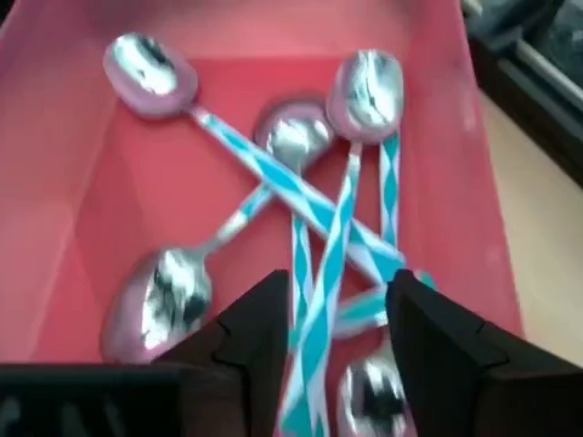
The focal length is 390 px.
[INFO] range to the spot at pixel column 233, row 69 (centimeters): 23.9
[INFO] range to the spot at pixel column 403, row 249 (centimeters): 17.3
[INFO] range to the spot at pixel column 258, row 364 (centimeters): 6.7
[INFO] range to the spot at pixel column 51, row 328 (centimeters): 17.4
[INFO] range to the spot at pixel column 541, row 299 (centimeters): 16.3
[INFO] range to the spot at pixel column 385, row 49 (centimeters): 23.1
